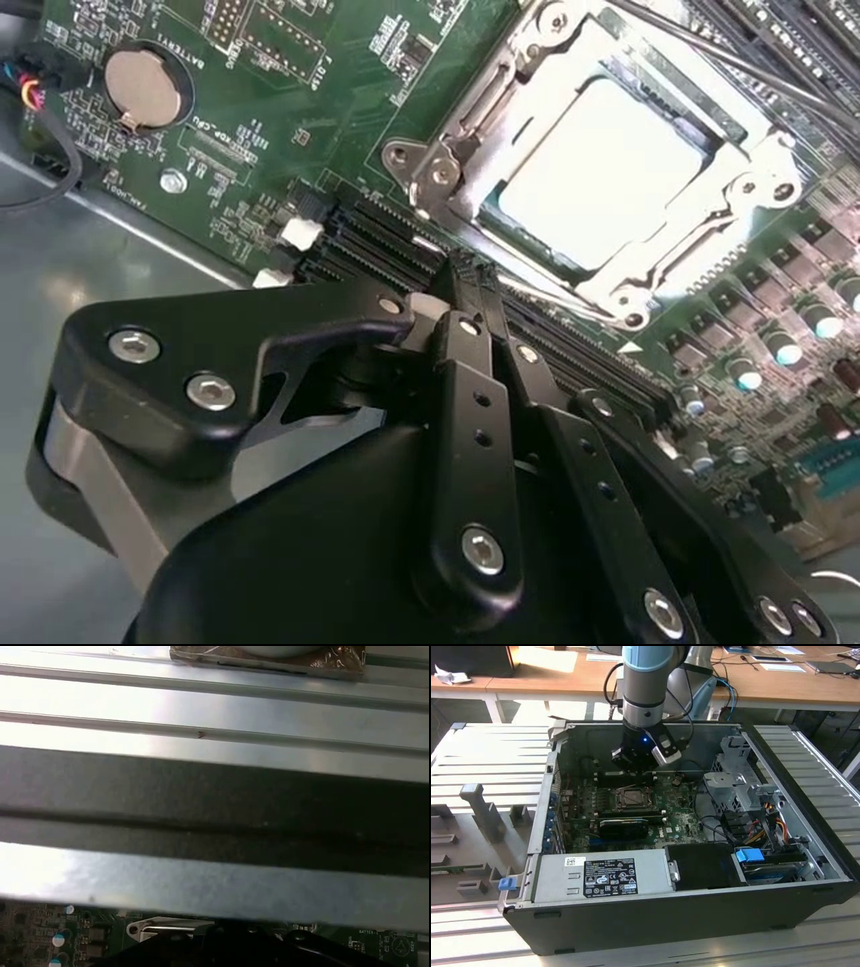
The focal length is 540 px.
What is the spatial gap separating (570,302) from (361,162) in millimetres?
80

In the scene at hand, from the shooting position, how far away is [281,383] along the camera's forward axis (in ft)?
0.31

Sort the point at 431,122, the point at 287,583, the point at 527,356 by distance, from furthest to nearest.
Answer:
1. the point at 431,122
2. the point at 527,356
3. the point at 287,583

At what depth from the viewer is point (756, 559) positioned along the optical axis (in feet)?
0.29

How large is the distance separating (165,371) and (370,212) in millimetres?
98

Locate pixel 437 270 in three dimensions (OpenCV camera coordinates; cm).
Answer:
(0.3, -1.6, 17.2)

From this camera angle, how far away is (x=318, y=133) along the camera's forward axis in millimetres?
150

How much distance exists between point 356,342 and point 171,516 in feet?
0.15

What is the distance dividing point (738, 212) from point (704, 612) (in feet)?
0.36

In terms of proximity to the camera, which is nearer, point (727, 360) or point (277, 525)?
point (277, 525)

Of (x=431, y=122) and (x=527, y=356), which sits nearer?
(x=527, y=356)

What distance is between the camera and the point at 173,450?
2.60 inches

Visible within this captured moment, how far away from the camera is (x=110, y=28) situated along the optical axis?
0.451ft

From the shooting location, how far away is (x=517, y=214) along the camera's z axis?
15.1 cm

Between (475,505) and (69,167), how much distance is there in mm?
154

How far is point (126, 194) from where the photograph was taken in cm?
16.4

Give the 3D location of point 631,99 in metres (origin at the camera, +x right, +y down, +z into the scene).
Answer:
(0.051, -0.054, 0.131)

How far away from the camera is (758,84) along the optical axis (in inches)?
5.24

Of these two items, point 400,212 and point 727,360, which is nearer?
point 400,212

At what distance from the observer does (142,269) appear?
0.16 meters

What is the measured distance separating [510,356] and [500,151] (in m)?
0.06

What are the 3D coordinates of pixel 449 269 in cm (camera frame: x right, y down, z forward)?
(0.6, -1.4, 15.0)

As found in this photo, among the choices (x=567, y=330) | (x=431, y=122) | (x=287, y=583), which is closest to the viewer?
(x=287, y=583)
